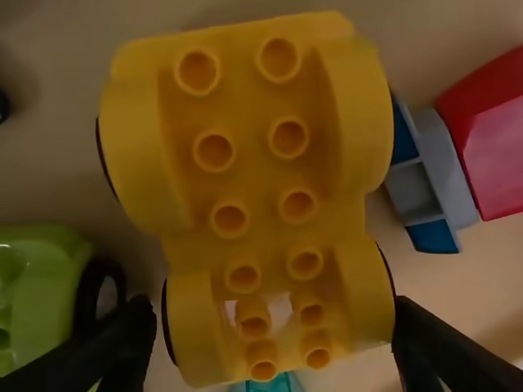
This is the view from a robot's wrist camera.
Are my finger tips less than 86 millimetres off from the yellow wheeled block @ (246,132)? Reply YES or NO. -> YES
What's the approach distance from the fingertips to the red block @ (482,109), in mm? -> 7 millimetres
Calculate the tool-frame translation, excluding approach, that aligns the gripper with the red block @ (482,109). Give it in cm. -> 5.1 centimetres to the right / 5.9 centimetres up
